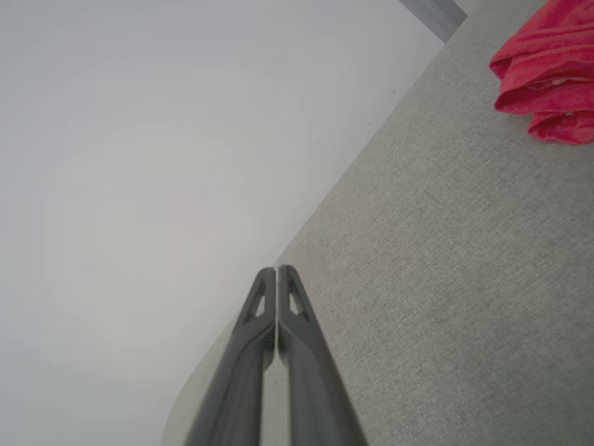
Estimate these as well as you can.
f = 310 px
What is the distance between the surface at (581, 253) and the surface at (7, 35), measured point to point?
Approx. 64 cm
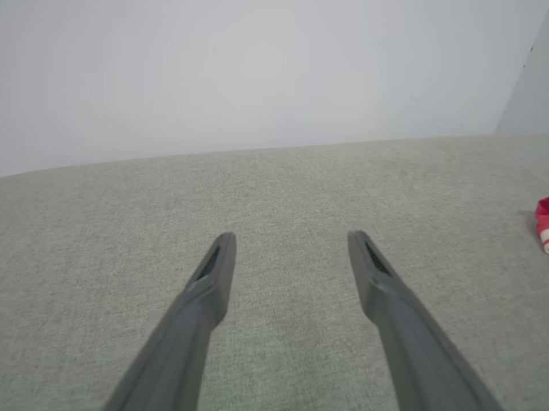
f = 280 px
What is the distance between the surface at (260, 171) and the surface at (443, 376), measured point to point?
Approx. 28 cm
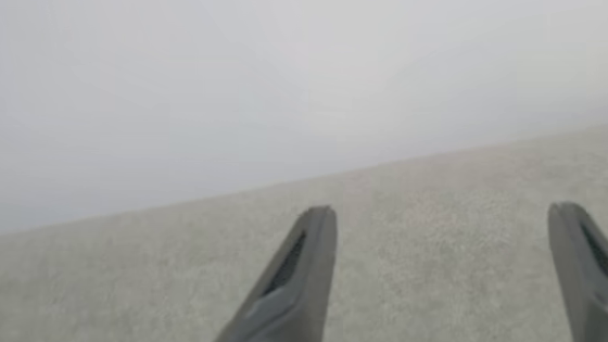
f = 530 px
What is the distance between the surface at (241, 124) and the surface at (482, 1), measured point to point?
Approx. 24 cm
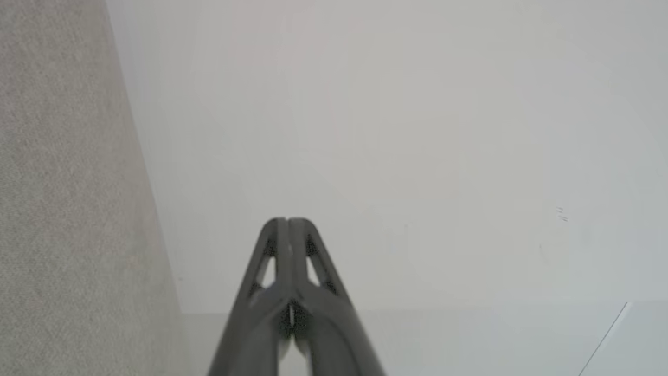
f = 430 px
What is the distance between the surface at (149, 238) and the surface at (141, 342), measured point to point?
Approx. 9 cm
